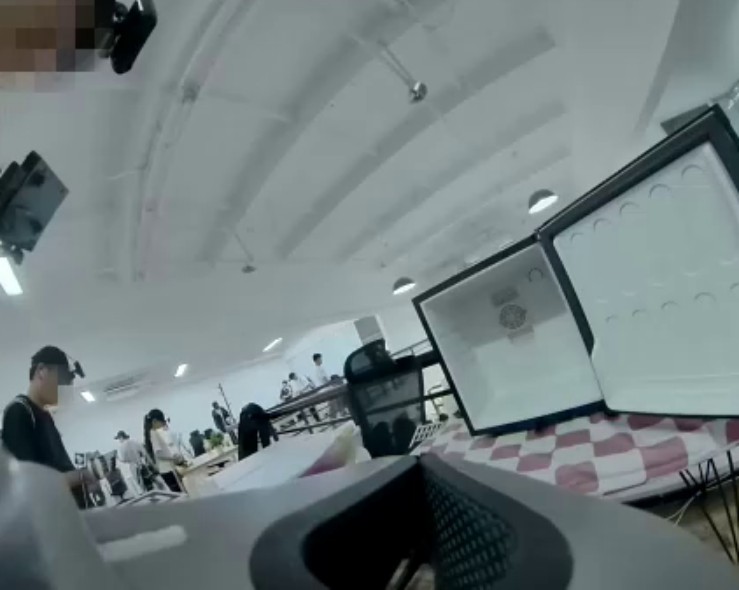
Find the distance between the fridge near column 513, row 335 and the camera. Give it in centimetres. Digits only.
80.5
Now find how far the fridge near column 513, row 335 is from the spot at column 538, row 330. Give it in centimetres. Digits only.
8.7
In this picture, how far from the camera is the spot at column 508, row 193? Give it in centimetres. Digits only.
435.6
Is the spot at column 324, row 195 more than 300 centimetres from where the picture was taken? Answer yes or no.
yes
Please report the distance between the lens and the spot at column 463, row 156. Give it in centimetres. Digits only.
406.1
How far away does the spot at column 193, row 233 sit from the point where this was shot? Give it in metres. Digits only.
3.779
